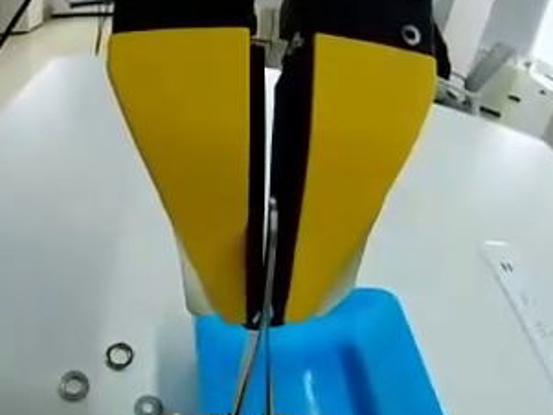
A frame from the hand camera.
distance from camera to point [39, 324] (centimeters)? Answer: 21.0
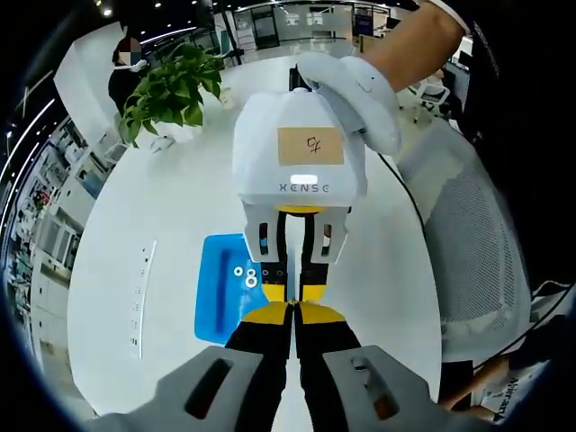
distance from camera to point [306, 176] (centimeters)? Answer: 7.2
